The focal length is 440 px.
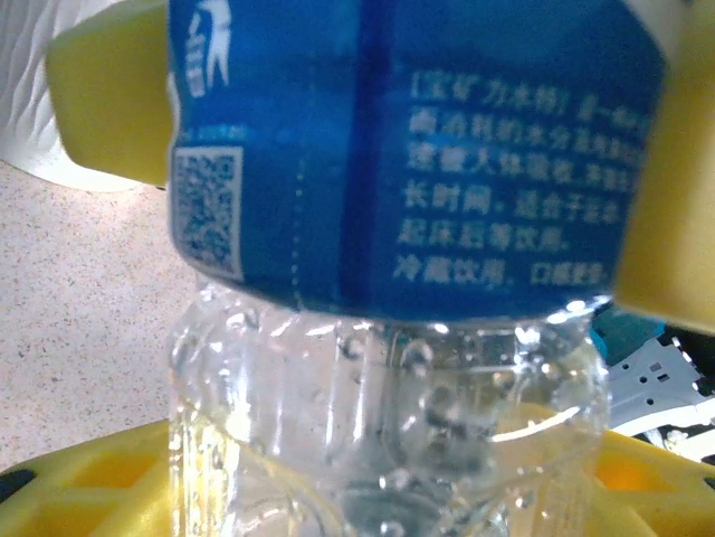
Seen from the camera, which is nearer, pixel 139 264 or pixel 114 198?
pixel 139 264

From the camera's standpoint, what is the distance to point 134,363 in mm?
400

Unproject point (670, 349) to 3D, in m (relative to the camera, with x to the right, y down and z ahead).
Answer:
(0.267, 0.069, 0.366)

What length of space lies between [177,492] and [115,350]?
15.43 inches

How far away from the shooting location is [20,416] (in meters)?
0.315

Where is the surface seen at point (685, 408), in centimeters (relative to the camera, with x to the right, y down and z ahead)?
(26.3, 11.3, 34.5)

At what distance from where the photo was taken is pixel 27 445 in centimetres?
30.7

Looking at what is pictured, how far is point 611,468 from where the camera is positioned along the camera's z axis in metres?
0.065

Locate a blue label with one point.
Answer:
(391, 168)

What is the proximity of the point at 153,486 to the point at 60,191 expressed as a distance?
0.511 metres

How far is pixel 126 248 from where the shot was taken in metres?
0.478

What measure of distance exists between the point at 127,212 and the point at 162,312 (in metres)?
0.142

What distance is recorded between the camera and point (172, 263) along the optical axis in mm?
511

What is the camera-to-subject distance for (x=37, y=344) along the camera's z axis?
13.90 inches

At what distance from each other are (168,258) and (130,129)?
0.490 meters

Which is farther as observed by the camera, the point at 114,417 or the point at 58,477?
the point at 114,417

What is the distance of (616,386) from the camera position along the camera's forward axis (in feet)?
1.245

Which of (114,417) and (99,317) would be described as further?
(99,317)
